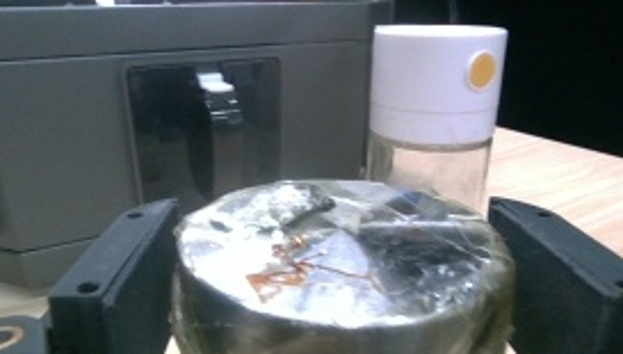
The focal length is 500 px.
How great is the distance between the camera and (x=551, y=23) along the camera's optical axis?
4.520ft

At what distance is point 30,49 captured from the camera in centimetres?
21.0

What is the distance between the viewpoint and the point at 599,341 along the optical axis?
72mm

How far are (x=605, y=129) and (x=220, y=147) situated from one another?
1.32m

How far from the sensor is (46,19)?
0.690 ft

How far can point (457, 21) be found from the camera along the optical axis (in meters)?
1.61

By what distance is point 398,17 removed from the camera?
5.374ft

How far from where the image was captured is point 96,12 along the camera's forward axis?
8.75 inches

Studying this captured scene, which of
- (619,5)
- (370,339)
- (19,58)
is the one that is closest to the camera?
(370,339)

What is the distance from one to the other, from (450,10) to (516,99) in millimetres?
354

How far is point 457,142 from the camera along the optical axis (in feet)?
0.85

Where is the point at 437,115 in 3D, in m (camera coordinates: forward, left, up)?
(0.254, -0.062, 0.031)

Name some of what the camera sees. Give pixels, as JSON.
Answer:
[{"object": "jar", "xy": [338, 304]}]

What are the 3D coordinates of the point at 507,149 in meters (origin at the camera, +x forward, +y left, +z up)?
(0.536, -0.206, 0.028)

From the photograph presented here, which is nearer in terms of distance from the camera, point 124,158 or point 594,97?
point 124,158

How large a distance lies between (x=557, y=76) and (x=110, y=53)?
139.7 cm

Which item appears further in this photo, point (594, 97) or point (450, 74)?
point (594, 97)

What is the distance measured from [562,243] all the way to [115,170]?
0.704 feet
